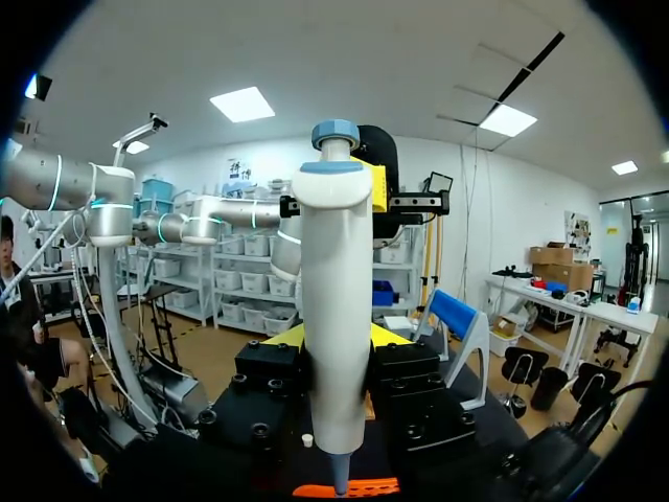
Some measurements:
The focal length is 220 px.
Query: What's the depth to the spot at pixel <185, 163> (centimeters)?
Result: 294.2 cm
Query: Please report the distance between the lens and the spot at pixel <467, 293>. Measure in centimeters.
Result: 262.1 cm
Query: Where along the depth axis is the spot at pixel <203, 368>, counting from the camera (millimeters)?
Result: 1458 mm
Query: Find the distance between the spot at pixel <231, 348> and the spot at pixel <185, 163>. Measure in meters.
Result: 3.083 m
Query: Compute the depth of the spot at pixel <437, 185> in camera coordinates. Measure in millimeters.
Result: 1850 mm
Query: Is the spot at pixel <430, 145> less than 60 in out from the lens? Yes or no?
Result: no
